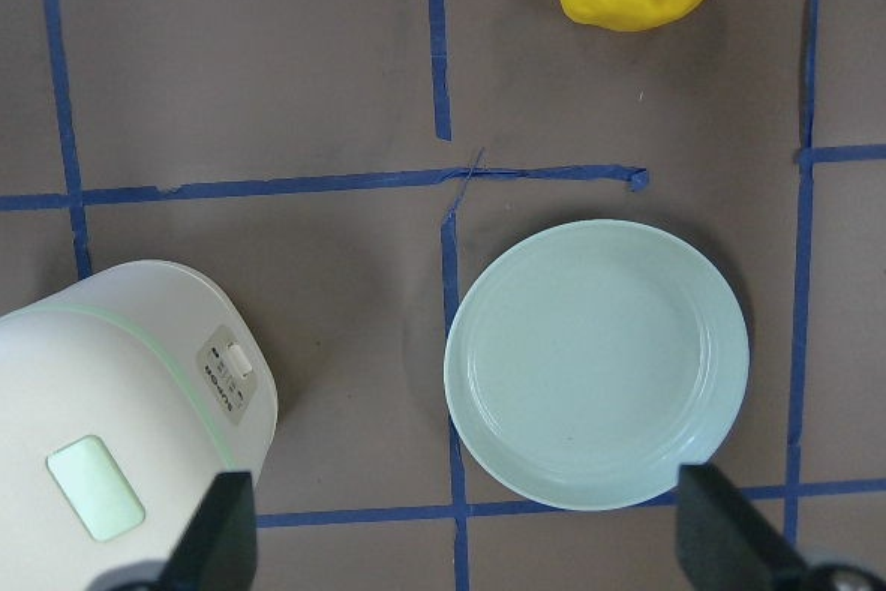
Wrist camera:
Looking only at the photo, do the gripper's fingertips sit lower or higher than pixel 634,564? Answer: higher
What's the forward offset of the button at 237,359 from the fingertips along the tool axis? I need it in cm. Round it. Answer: 23 cm
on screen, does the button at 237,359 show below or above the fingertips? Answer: above
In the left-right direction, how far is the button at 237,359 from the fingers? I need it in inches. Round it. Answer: left by 4 in
